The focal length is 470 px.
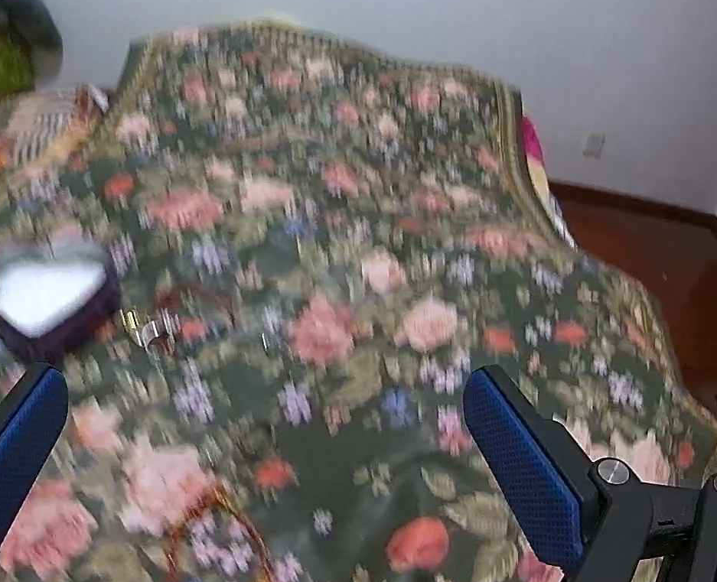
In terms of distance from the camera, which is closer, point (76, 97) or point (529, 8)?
point (76, 97)

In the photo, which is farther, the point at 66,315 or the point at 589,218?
the point at 589,218

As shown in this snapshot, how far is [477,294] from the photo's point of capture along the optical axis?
1.038 ft

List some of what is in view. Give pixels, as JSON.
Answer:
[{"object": "red-orange bead bracelet", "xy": [219, 567]}]

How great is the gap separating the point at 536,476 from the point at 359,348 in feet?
0.718

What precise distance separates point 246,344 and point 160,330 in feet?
0.198

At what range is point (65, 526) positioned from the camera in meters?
0.182

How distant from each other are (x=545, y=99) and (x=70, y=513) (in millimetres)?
1801

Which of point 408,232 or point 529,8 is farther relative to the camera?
point 529,8

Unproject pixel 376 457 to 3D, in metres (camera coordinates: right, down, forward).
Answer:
(0.012, 0.083, 0.228)

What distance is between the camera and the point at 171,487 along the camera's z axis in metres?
0.221

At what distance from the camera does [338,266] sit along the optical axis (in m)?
0.351

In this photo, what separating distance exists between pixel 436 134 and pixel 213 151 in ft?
1.250

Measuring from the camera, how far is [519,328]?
293 millimetres

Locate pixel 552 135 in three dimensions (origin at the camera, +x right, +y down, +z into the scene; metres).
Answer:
(0.771, -0.564, 1.654)

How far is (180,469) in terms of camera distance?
0.231 meters

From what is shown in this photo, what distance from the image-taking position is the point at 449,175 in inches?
29.00

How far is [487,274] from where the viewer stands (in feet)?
1.096
